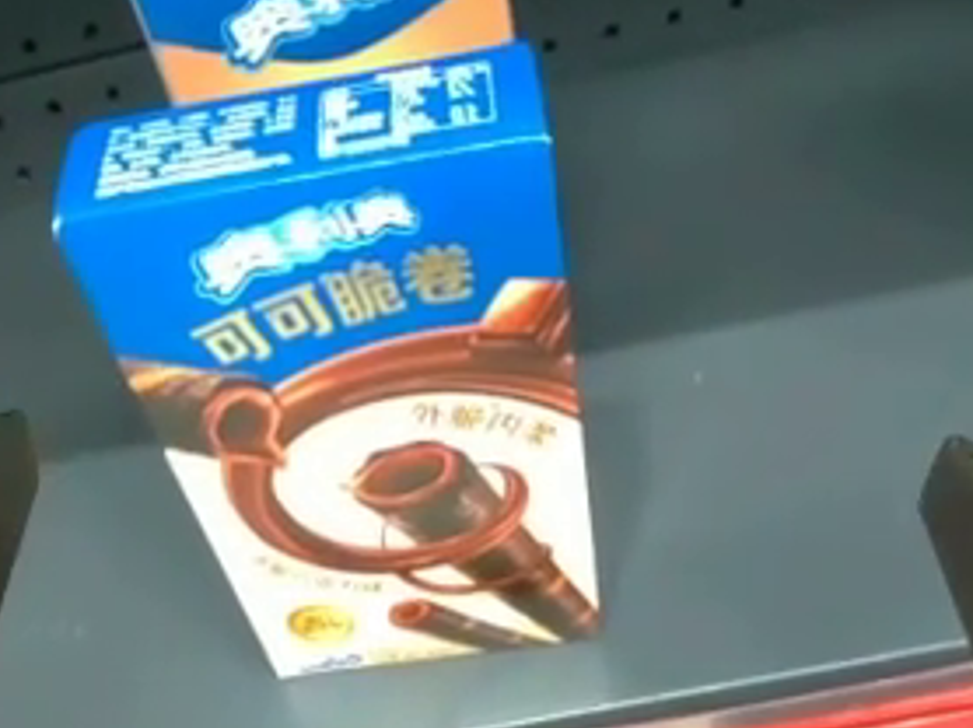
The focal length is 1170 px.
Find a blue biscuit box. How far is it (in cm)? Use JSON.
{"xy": [306, 232], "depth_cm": 19.9}
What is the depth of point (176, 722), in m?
0.307
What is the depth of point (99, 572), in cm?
34.8
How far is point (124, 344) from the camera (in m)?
0.216
